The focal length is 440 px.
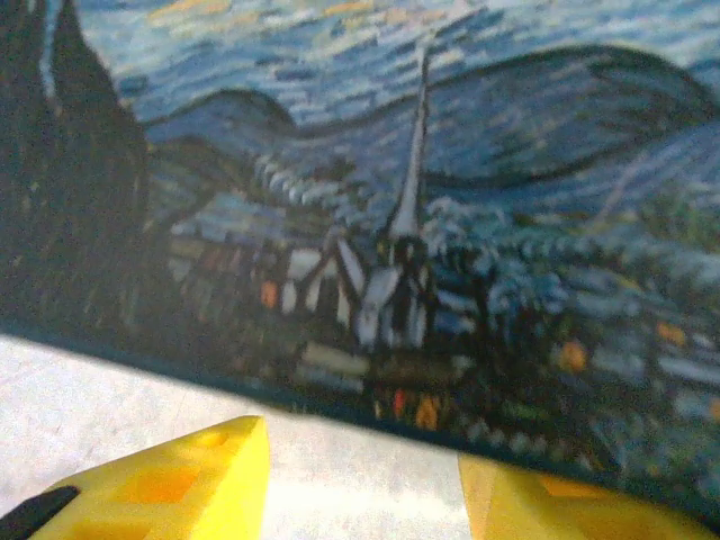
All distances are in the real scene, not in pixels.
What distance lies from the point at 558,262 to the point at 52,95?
0.225ft

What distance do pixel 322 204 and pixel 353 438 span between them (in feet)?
0.320

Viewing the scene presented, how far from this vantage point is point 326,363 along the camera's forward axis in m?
0.054

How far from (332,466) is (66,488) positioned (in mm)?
82

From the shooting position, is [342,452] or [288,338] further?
[342,452]

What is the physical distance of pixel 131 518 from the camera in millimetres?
58

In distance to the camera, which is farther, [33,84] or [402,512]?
[402,512]

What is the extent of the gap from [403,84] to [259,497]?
0.078 metres

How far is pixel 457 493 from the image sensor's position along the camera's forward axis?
0.126 metres

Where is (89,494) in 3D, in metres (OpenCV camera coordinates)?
(-0.038, 0.032, 0.062)

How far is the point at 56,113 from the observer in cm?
6.0

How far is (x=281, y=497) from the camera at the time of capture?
0.449 feet

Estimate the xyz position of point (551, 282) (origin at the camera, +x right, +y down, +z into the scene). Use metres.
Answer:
(0.022, 0.001, 0.048)

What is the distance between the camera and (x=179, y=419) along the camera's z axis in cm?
14.3

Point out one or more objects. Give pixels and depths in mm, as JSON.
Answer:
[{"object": "tin", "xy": [394, 168], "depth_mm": 51}]

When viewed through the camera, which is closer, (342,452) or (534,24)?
(534,24)

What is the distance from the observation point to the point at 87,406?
0.150 meters

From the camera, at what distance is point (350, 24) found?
51 millimetres
